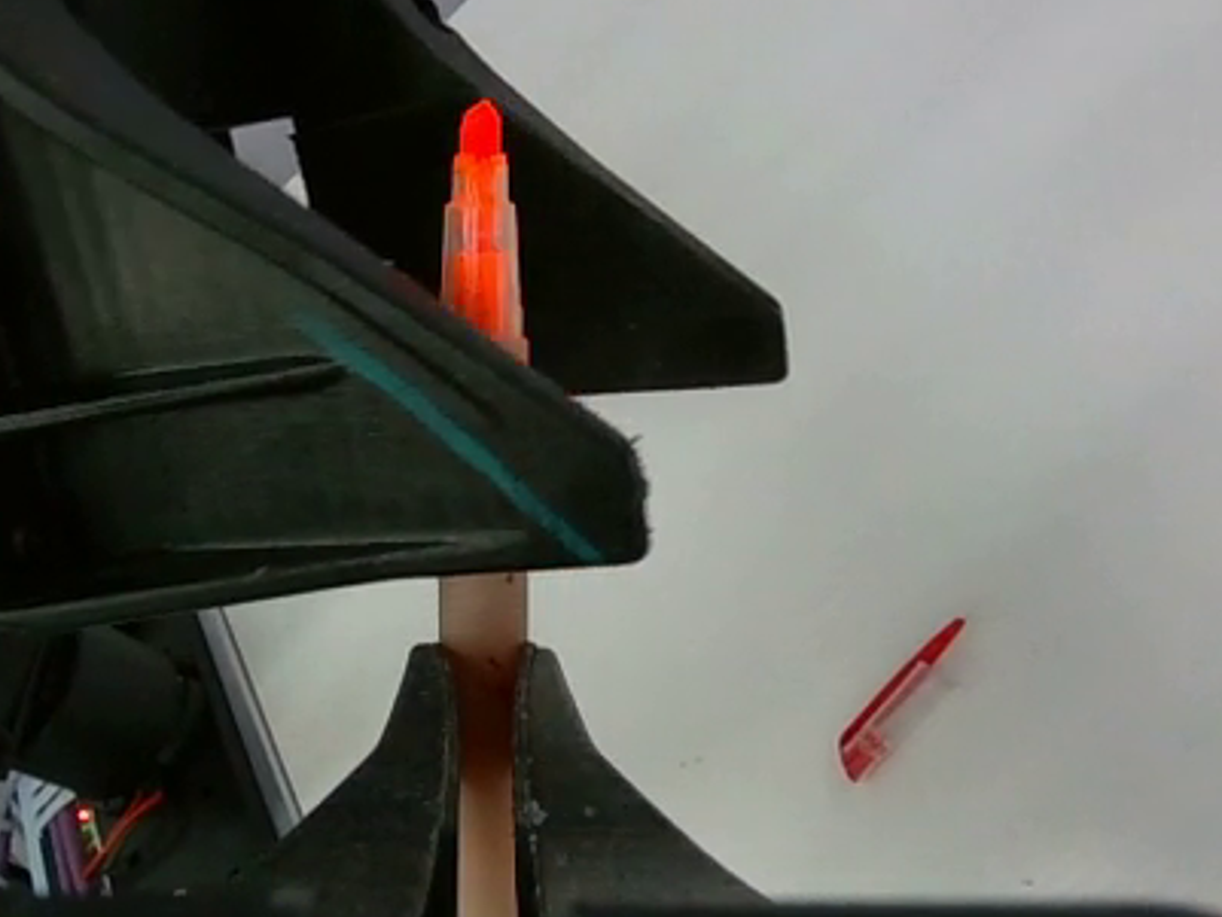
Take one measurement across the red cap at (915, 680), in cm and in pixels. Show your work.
Physical size ≈ 5.2 cm
Edge pixels: (843, 770), (965, 618)
Size in pixels = √((965 − 843)² + (770 − 618)²) = 195 px
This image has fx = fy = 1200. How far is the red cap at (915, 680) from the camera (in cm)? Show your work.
Distance from the camera = focal length × physical size / size in pixels = 1200 × 5.2 / 195 = 32.0 cm
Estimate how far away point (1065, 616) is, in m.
0.305
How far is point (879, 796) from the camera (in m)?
0.311
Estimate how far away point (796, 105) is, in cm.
44.6
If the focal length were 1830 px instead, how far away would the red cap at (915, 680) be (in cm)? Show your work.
Distance from the camera = focal length × physical size / size in pixels = 1830 × 5.2 / 195 = 48.8 cm
